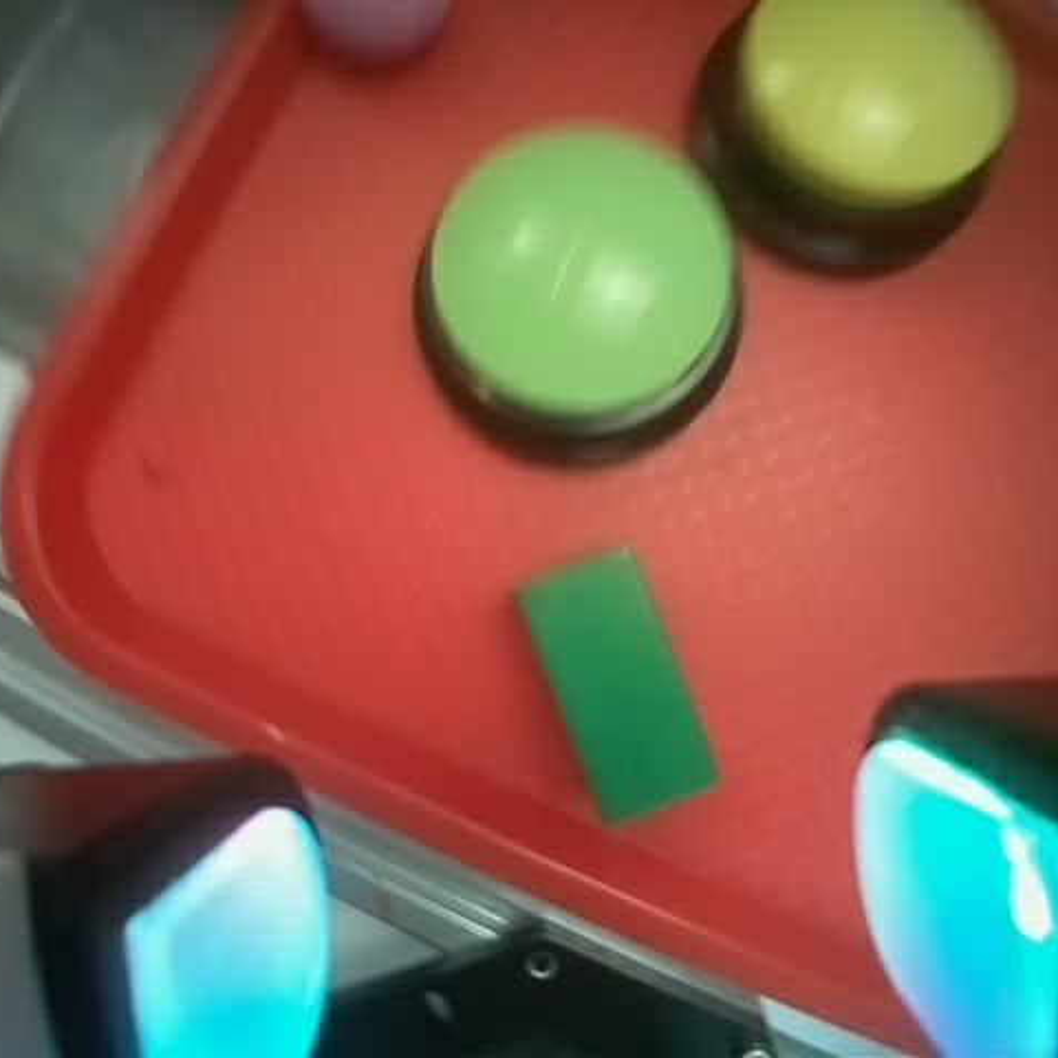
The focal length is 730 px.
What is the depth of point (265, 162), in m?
0.198
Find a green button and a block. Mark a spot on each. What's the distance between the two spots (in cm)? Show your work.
Green button: pixel (578, 274), depth: about 16.4 cm
Block: pixel (618, 682), depth: about 16.4 cm
Offset in the image plane: about 9.3 cm
Depth offset = 16.4 - 16.4 = 0.0 cm
Straight-line distance = sqrt(offset in the image plane^2 + depth offset^2) = sqrt(9.3^2 + 0.0^2) = 9.3 cm
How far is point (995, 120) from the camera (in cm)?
16.9
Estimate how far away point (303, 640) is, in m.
0.192
